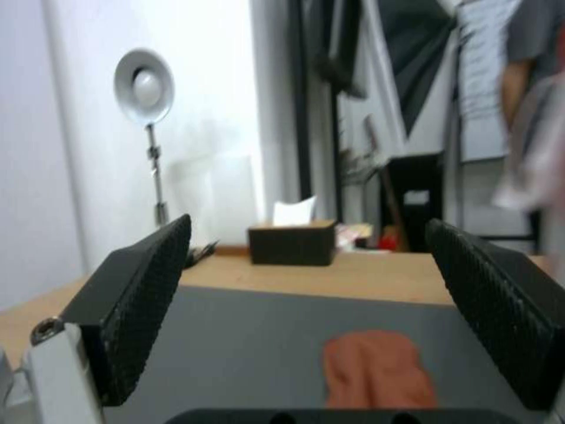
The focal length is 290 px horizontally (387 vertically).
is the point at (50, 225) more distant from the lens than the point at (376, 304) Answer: Yes.
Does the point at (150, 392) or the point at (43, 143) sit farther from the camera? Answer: The point at (43, 143).
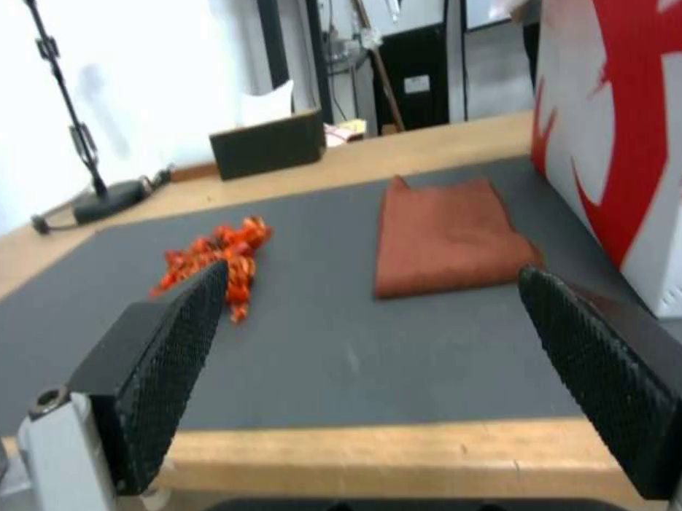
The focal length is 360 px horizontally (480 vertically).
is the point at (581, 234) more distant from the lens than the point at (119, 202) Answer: No.
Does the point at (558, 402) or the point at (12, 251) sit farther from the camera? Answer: The point at (12, 251).
